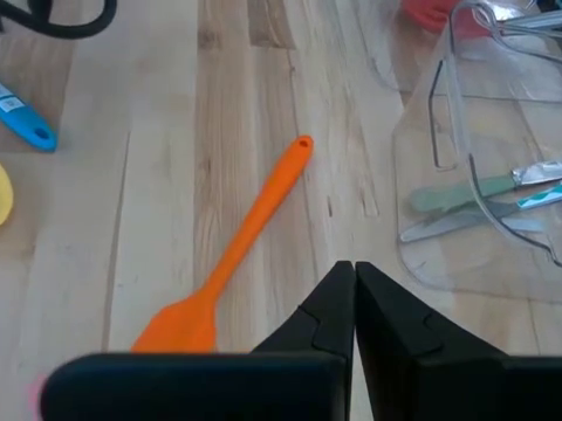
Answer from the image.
**Question:** What's the distance to the orange spatula at (231, 257) from the camera position in m?
**Answer:** 0.242 metres

**Question:** Let me know the depth of pixel (197, 117). (in m)
**Answer:** 0.288 metres

**Question:** the depth at pixel (56, 318) in m?
**Answer:** 0.216 metres

**Question:** Report the depth value at pixel (546, 274). (in m)
**Answer:** 0.272 metres

**Question:** Depth to pixel (525, 188), please. (in m)
**Answer:** 0.296 metres

**Question:** need distance the orange spatula at (231, 257) to pixel (249, 47)
(in m)
**Answer:** 0.190 metres

**Question:** Camera distance of pixel (484, 105) in m?
**Answer:** 0.344 metres

**Question:** Can you tell me which is farther away, pixel (34, 388) or pixel (249, 47)?
**Answer:** pixel (249, 47)

